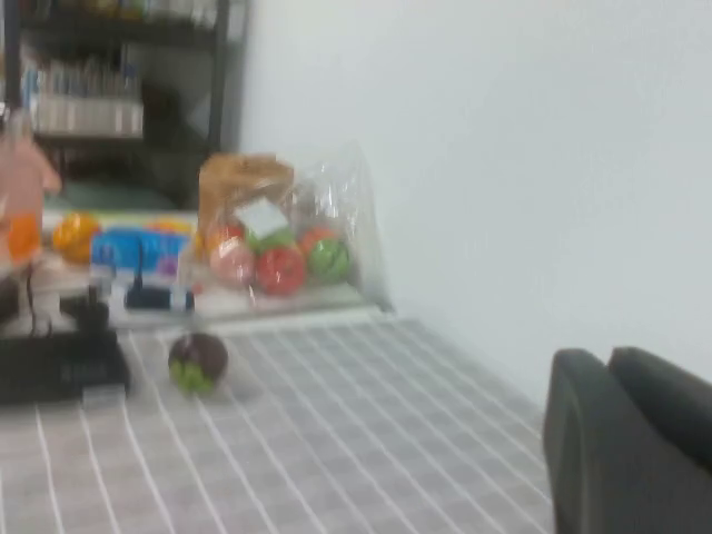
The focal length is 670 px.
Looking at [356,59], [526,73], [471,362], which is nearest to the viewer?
[526,73]

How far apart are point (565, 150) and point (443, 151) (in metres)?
0.20

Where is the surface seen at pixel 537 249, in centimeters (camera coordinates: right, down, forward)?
(20.5, -2.7, 72.5)

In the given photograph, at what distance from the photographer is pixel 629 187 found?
2.044 ft

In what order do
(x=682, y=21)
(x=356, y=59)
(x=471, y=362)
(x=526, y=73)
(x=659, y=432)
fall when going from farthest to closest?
(x=356, y=59)
(x=471, y=362)
(x=526, y=73)
(x=682, y=21)
(x=659, y=432)

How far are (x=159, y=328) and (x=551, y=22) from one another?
0.56 metres

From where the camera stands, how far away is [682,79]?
0.57 metres

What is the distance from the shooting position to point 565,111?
2.234 feet

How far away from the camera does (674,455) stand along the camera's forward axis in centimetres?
6.5

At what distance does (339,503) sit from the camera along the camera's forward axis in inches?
22.00

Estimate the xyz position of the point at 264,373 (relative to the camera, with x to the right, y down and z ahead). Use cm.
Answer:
(-9.3, 11.0, 75.1)

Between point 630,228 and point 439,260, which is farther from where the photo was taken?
point 439,260

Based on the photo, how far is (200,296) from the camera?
92.1 centimetres

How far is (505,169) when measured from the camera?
760mm

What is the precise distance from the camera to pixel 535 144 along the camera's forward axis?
71.8 cm

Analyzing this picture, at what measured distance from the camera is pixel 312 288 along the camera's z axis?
39.67 inches

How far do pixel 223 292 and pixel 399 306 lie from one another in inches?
9.91

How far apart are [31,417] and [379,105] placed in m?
0.62

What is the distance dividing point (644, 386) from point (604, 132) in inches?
23.80

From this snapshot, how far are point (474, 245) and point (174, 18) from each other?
0.96 metres

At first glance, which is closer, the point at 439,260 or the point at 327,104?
the point at 439,260

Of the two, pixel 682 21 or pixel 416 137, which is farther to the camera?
pixel 416 137

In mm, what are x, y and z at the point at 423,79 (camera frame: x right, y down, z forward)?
(100, -256, 883)
